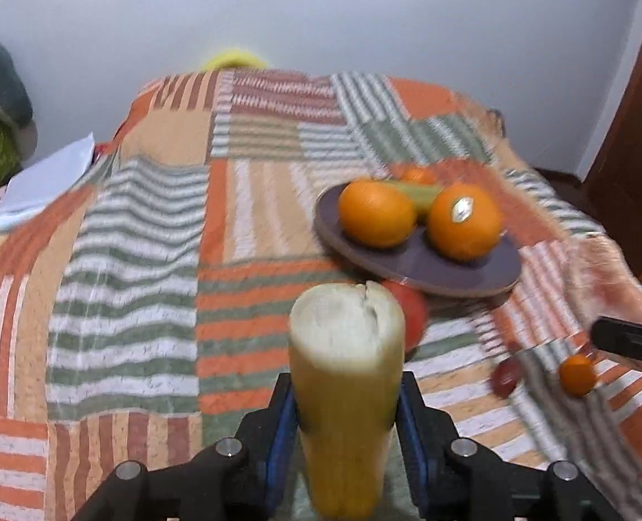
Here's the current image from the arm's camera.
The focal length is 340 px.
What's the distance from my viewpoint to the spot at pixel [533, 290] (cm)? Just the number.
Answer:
27.3
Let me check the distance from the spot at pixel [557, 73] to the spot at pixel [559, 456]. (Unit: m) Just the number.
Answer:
1.905
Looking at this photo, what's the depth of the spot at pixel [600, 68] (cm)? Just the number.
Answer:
122.6
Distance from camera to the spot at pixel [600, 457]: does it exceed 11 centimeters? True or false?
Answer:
true
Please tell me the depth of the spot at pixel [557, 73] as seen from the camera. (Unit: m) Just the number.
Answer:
1.275
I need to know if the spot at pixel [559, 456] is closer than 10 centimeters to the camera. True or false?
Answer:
false
